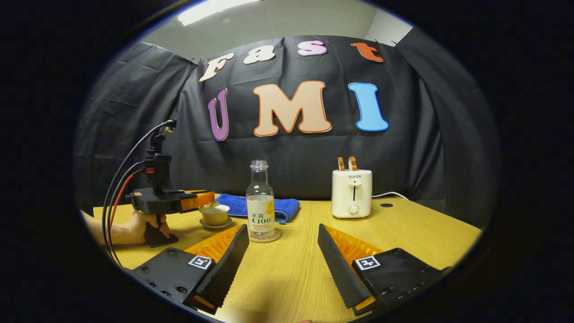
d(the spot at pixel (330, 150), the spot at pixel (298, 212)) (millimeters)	364
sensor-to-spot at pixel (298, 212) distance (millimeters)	547
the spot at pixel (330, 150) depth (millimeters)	666
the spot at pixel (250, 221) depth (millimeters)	321
